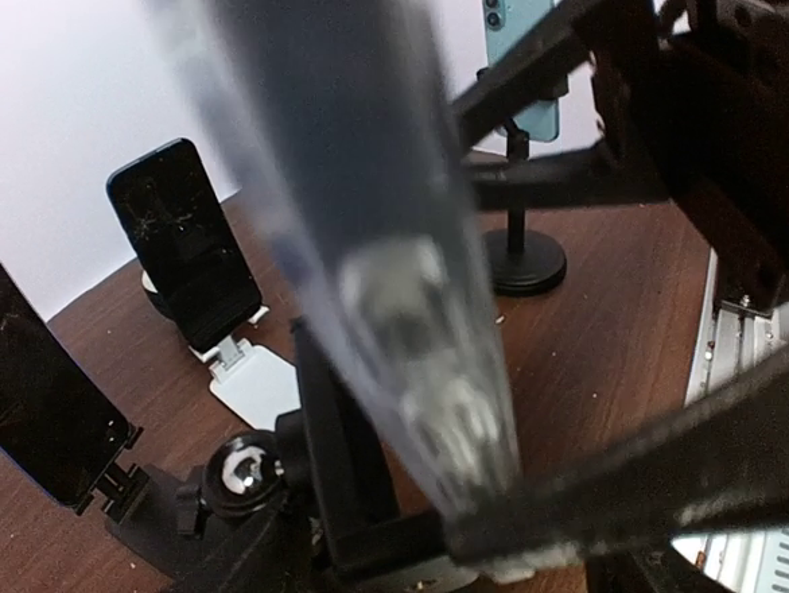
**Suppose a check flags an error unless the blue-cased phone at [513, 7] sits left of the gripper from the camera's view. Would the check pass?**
No.

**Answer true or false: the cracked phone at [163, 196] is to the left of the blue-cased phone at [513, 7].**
True.

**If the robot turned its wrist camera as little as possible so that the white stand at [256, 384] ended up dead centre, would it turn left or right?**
Left.

